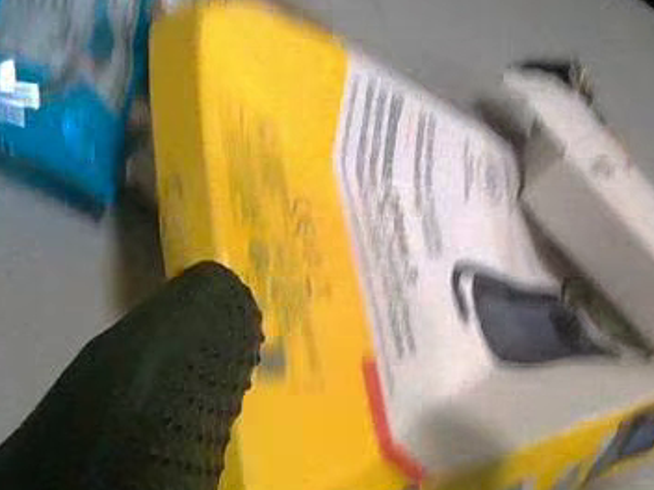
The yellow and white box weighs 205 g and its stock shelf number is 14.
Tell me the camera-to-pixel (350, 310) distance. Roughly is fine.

About 15 cm

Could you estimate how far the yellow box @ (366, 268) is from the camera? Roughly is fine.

About 16 cm

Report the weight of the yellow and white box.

The yellow and white box weighs 205 g.

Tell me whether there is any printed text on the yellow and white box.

Yes, there is.

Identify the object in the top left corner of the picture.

It is a shiny blue package with a white mark on it.

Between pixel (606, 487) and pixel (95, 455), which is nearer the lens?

Pixel (95, 455)

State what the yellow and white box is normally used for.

It is normally used to package and hold a product.

